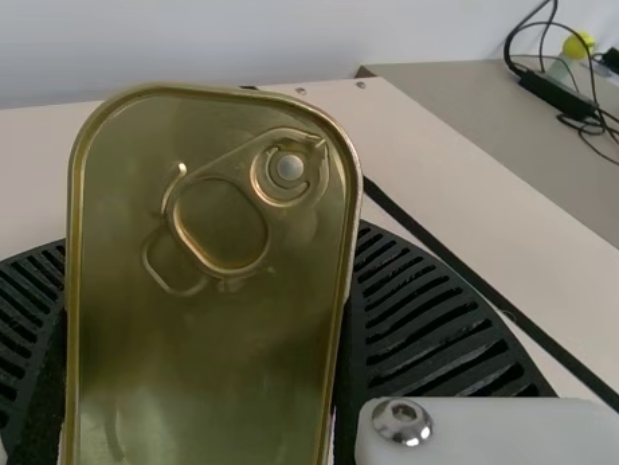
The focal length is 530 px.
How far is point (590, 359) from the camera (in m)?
0.470
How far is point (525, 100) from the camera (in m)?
1.050
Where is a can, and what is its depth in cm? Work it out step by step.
Location: (214, 196)
Endpoints: (68, 315), (340, 322)
Apparent span = sqrt((340 - 68)^2 + (322 - 315)^2) = 272 px
True span: about 5.2 cm
Distance from the camera = focal length * true span / apparent span = 530 * 5.2 / 272 = 10.1 cm
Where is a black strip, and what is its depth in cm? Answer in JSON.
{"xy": [602, 390], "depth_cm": 44.3}
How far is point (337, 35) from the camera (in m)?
0.764
